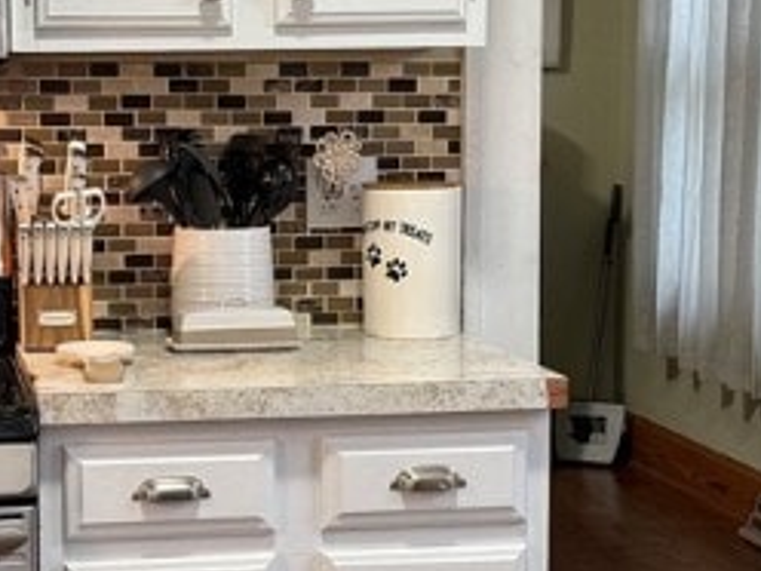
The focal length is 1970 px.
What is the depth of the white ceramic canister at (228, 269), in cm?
290.4
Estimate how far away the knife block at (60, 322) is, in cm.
283.0
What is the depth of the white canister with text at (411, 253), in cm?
290.2
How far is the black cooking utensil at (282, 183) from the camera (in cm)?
297.9
